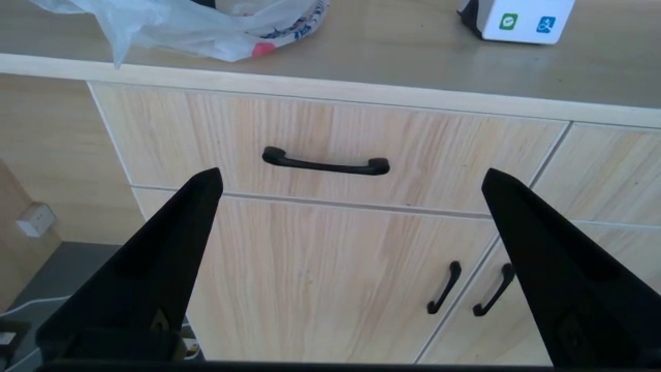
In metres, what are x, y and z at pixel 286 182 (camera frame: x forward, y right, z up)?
(0.366, -0.046, 0.012)

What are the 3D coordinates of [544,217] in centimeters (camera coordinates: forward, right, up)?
(9.9, 6.3, -0.7)

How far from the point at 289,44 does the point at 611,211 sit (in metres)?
0.383

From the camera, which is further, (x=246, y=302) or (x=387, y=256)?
(x=246, y=302)

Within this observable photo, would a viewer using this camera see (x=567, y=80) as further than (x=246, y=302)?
No

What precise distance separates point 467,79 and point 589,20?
0.294 metres

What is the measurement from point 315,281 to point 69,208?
1033 mm

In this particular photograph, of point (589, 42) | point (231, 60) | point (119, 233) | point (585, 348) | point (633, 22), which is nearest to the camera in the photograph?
point (585, 348)

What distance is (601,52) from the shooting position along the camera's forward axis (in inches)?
14.66

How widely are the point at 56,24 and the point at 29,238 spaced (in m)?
1.058

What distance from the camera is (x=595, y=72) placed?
33.2cm

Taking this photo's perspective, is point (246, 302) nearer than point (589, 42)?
No

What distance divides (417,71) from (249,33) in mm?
151

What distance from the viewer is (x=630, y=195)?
349 mm

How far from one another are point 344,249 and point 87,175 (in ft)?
3.044

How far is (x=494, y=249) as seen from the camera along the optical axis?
1.377 ft

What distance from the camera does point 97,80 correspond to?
11.65 inches

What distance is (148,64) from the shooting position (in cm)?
28.6

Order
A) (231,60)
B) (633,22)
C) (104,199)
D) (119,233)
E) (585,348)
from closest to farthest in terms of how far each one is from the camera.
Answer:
(585,348)
(231,60)
(633,22)
(104,199)
(119,233)

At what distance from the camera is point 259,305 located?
0.550 m

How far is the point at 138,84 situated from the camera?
0.981 feet

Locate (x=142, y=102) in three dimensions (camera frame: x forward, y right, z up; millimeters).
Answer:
(312, -173, 84)

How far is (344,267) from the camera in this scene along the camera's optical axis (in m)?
0.464
